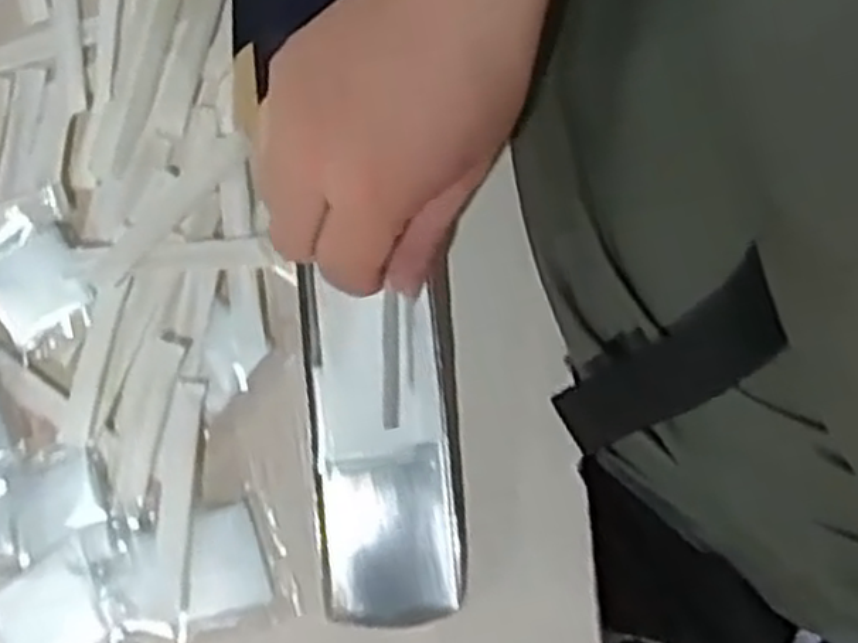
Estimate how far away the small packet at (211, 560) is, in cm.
40.2
